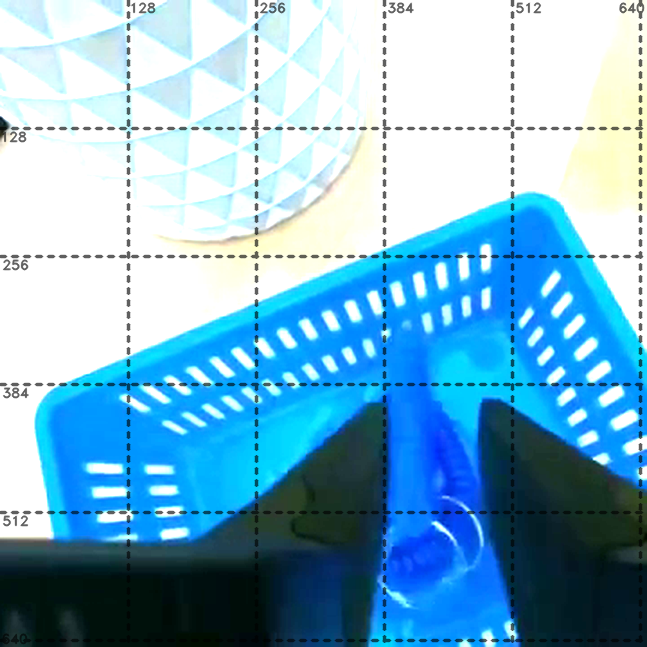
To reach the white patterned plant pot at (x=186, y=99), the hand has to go left.
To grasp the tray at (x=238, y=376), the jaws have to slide left.
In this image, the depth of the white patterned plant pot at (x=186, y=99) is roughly 16 centimeters.
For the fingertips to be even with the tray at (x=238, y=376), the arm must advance 6 centimeters.
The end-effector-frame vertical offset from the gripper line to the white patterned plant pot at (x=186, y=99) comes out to 6 centimeters up.
